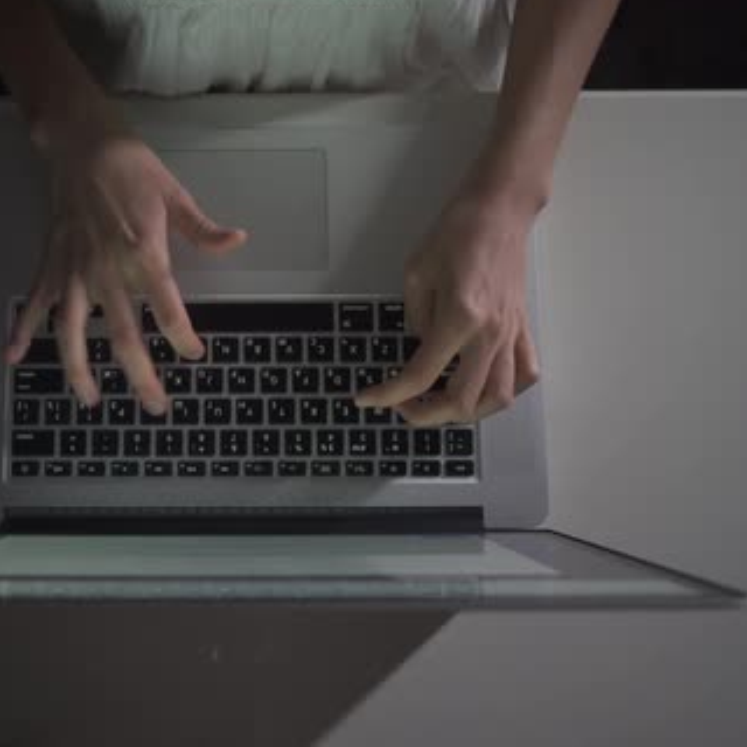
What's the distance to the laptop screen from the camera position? ~388 millimetres
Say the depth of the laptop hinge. ~509 millimetres
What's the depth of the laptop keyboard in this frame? ~511 millimetres
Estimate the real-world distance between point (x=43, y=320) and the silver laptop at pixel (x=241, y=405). ~114 millimetres
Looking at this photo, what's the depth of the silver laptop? ~511 millimetres
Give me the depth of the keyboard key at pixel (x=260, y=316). ~521 millimetres
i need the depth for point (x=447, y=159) ~542 millimetres
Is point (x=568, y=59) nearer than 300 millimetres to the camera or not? no
